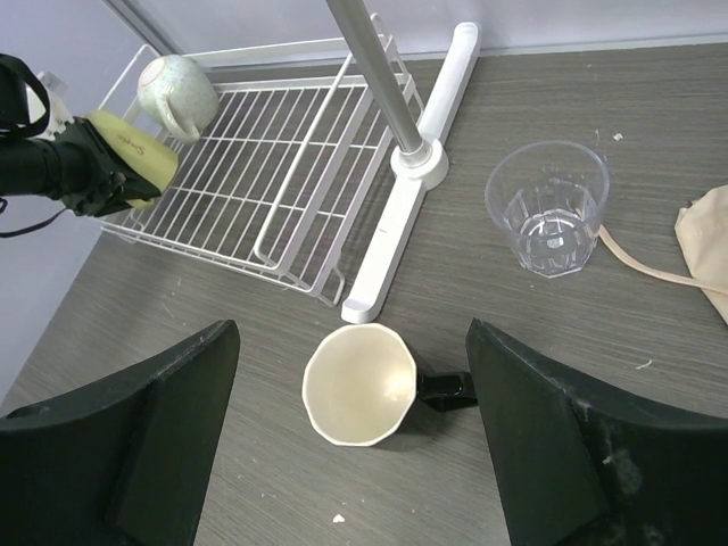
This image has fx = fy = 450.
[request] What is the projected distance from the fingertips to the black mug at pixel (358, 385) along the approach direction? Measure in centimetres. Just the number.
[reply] 7.5
